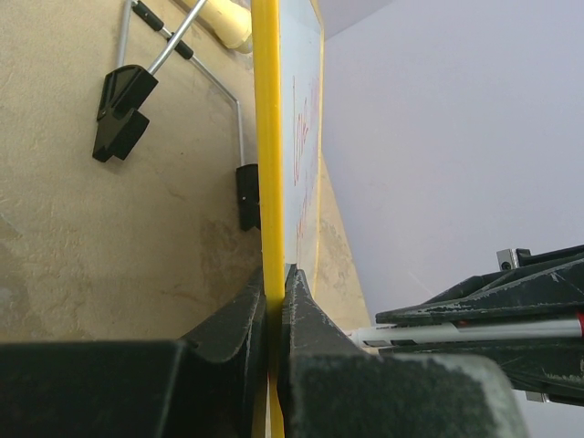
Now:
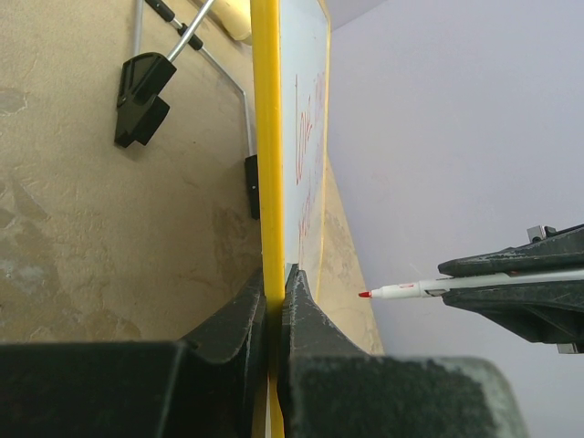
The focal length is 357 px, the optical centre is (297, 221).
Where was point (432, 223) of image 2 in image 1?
[430, 231]
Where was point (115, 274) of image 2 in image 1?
[92, 292]
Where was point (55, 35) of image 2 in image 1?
[33, 47]
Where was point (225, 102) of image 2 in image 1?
[217, 111]
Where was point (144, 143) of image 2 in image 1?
[122, 158]
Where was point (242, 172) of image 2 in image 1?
[233, 183]
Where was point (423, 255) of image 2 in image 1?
[422, 264]
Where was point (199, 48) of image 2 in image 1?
[189, 57]
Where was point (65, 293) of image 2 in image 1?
[35, 314]
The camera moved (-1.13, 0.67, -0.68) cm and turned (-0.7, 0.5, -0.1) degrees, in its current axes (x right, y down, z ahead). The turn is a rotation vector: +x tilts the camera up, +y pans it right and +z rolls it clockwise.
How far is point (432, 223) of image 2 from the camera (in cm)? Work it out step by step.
Same point in image 1: (430, 231)
Lens distortion: small
Without the rotation = (430, 231) rotated by (0.7, -0.5, 0.1) degrees = (426, 227)
Parallax in x = 426 - 432 = -6 px, too small to triangulate
Depth ≈ 62.9 cm
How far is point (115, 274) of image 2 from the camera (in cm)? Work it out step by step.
Same point in image 1: (92, 292)
Lens distortion: small
Without the rotation = (92, 292) rotated by (0.7, -0.5, 0.1) degrees = (88, 287)
Parallax in x = 88 - 115 = -27 px
Pixels from centre = 88 - 297 = -209 px
Depth = (focal length × move right - pixels from centre × move ahead) / parallax = (357 × (-1.13) - (-209) × (-0.68)) / (-27) = (-403.41 - 142.12) / (-27) = -545.53 / (-27) = 20.2 cm
